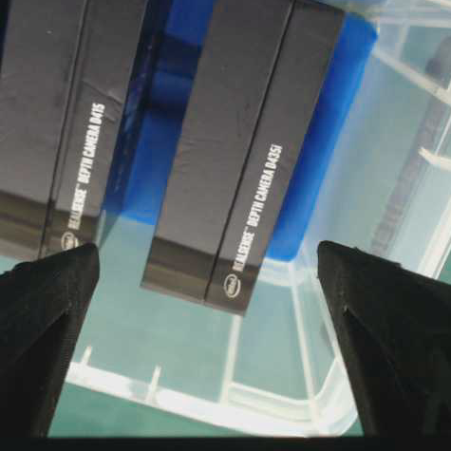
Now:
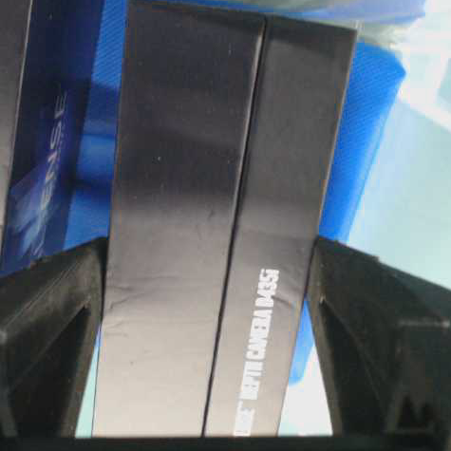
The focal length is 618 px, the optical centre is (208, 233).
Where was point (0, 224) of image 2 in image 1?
[122, 103]
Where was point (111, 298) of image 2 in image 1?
[181, 148]
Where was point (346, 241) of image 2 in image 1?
[340, 156]
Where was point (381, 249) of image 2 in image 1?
[360, 156]
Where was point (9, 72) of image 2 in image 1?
[136, 13]
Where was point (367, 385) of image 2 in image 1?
on the gripper
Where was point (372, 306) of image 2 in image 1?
on the gripper
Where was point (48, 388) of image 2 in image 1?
on the gripper
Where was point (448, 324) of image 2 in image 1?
on the gripper
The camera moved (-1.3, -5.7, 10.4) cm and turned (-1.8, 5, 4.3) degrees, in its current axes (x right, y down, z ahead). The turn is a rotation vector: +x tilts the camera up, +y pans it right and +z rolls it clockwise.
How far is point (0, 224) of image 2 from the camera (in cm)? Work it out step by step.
In image 1: (122, 103)
Lens distortion: small
With the camera's turn undone = (122, 103) rotated by (1.8, -5, -4.3) degrees = (55, 89)
Parallax in y = 89 - 224 = -135 px
Pixels from centre = 89 - 233 = -144 px
Depth = (focal length × move down - pixels from centre × move ahead) / parallax = (618 × (-5.7) - (-144) × 10.4) / (-135) = (-3522.6 - (-1497.6)) / (-135) = -2025 / (-135) = 15.0 cm
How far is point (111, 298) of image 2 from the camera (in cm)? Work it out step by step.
In image 1: (181, 148)
Lens distortion: small
With the camera's turn undone = (181, 148) rotated by (1.8, -5, -4.3) degrees = (119, 132)
Parallax in y = 132 - 298 = -166 px
Pixels from centre = 132 - 233 = -101 px
Depth = (focal length × move down - pixels from centre × move ahead) / parallax = (618 × (-5.7) - (-101) × 10.4) / (-166) = (-3522.6 - (-1050.4)) / (-166) = -2472.2 / (-166) = 14.9 cm
